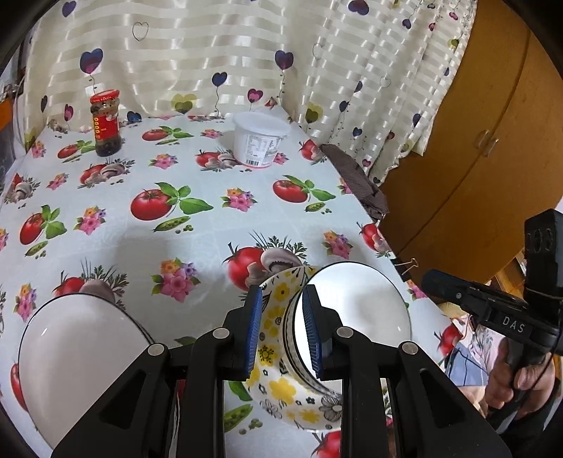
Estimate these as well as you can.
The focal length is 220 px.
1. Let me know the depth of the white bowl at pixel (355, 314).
0.160 m, roughly.
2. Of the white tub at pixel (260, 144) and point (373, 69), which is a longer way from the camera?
I think point (373, 69).
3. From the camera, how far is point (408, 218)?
I'd estimate 0.913 m.
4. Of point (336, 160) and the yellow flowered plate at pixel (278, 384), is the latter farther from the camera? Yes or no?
no
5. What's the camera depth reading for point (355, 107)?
About 0.703 m from the camera.
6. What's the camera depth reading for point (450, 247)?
I'd say 0.750 m.
